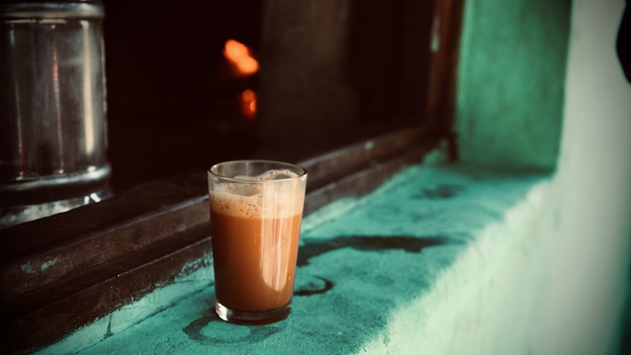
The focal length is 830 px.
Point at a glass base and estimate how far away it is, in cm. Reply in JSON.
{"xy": [252, 315], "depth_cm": 52.3}
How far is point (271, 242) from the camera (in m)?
0.516
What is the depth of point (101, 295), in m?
0.503
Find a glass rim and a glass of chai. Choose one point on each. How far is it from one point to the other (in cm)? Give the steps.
Glass rim: at (257, 160), depth ~ 55.8 cm
Glass of chai: at (255, 237), depth ~ 51.1 cm
Difference in the image plane ~ 4.8 cm
Depth difference = 55.8 - 51.1 = 4.7 cm
Distance = sqrt(difference in the image plane**2 + depth difference**2) = sqrt(4.8**2 + 4.7**2) = 6.7 cm
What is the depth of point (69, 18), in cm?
58.5
